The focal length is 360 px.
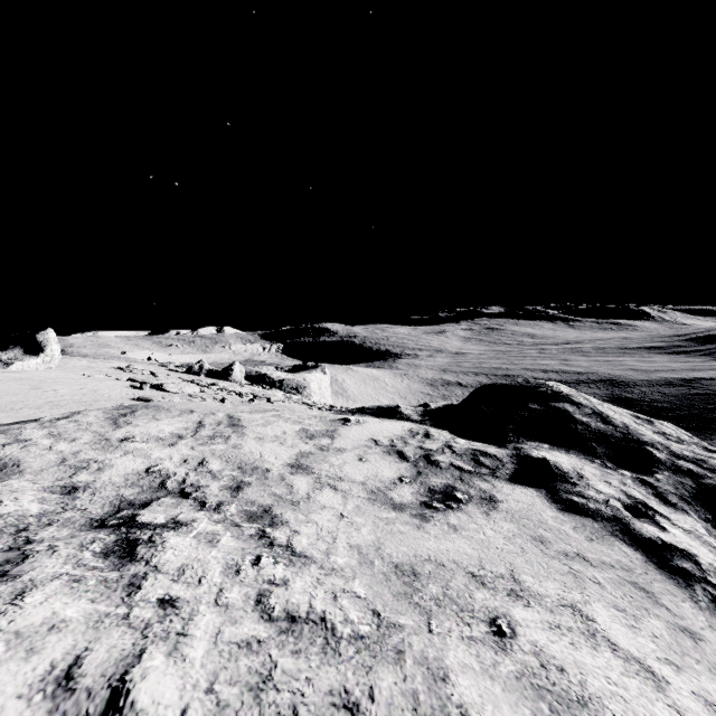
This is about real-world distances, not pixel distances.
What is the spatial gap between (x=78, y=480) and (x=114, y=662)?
4212mm

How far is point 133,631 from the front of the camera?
299cm

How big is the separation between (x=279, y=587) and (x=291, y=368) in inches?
2599

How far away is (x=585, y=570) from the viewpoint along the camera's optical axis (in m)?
5.09

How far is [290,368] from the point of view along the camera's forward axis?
68.5 metres

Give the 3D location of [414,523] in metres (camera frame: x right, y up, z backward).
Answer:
(0.90, -2.64, -5.72)

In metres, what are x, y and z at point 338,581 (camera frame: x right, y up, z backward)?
(-0.23, -2.57, -4.12)

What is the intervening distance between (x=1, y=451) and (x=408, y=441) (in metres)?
8.26

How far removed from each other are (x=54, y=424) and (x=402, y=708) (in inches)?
366

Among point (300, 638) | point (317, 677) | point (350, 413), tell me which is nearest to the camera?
point (317, 677)

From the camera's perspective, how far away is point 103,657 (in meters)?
2.71

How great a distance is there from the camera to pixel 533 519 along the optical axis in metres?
6.21

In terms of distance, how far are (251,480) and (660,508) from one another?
793cm

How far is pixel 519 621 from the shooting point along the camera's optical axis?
3.93 metres

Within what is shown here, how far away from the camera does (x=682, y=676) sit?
11.8 ft

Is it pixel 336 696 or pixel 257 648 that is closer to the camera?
pixel 336 696

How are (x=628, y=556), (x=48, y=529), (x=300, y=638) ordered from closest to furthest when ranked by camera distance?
1. (x=300, y=638)
2. (x=48, y=529)
3. (x=628, y=556)

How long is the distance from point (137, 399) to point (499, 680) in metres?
17.2

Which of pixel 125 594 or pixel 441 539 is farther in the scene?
pixel 441 539

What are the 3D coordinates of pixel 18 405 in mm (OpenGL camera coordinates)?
(-10863, -1521, -11453)

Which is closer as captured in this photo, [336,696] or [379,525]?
[336,696]

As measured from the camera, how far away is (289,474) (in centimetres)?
684

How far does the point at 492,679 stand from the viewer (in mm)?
3223
